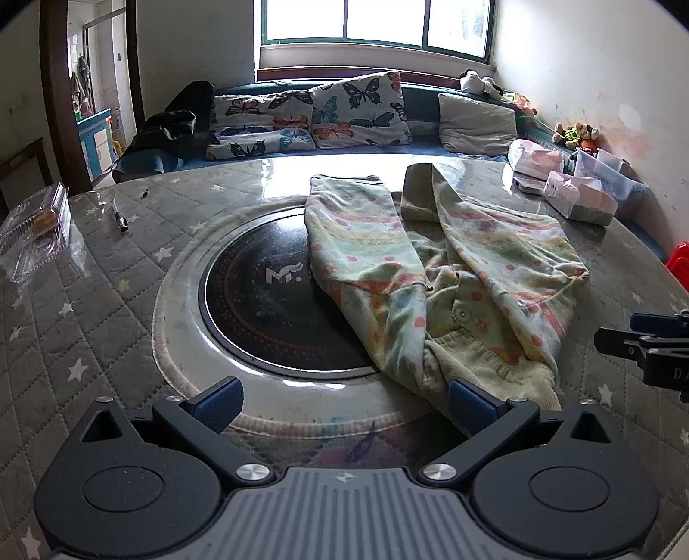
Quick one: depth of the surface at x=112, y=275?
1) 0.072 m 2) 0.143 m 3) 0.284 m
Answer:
3
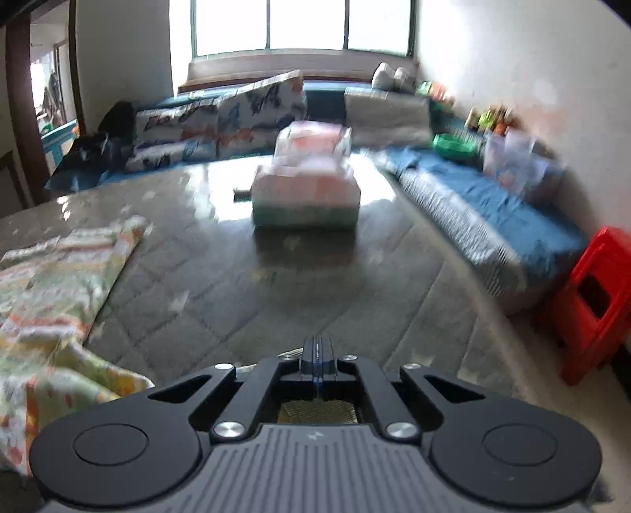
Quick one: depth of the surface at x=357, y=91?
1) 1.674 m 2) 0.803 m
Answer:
1
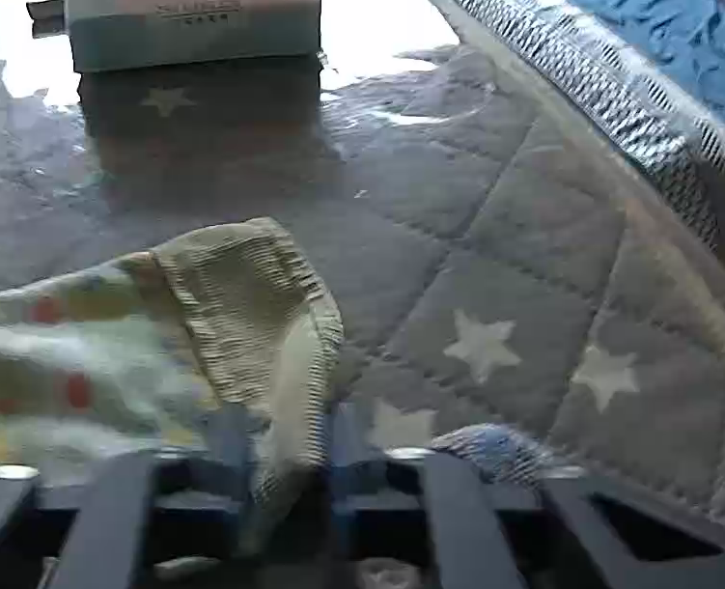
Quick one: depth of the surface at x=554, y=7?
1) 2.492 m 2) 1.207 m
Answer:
2
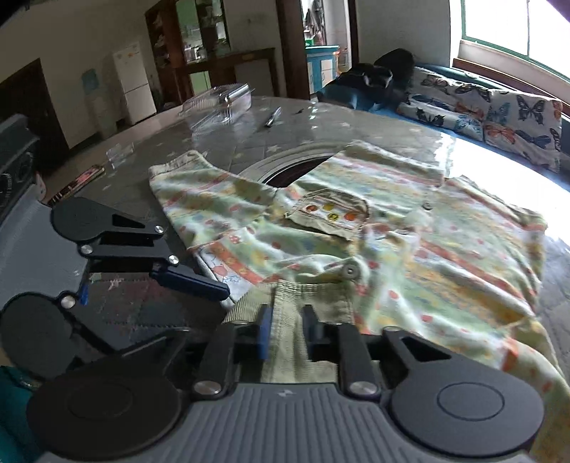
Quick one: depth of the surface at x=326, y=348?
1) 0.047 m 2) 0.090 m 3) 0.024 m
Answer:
2
